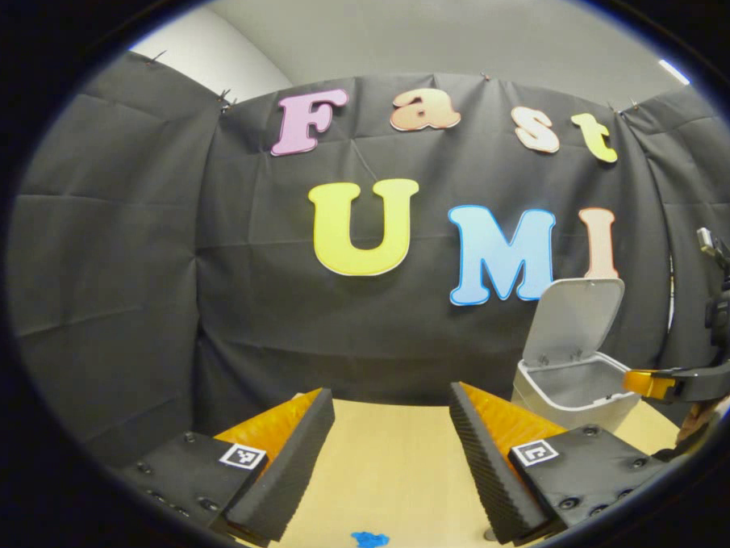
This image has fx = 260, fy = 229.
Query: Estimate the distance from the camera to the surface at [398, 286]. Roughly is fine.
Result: 32 inches
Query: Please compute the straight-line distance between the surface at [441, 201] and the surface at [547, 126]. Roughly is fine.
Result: 25 inches
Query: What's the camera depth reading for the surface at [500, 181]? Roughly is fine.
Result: 30 inches
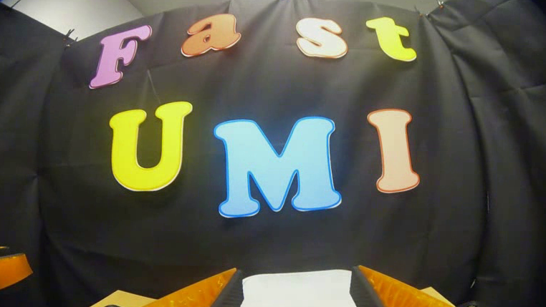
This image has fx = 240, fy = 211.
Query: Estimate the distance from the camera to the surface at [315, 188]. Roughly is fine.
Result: 24 inches
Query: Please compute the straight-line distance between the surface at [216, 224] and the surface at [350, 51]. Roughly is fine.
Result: 31 inches
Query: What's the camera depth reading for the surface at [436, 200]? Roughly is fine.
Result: 25 inches
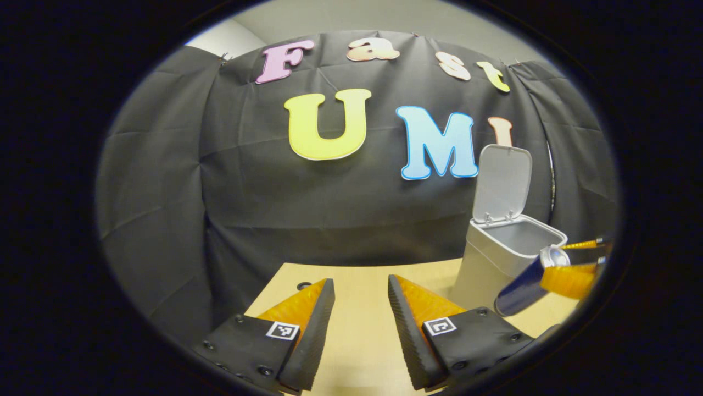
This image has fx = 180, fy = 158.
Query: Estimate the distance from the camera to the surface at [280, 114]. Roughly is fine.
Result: 24 inches
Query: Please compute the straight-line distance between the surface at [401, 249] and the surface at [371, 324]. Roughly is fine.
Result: 16 inches
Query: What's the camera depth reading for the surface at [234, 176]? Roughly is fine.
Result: 25 inches
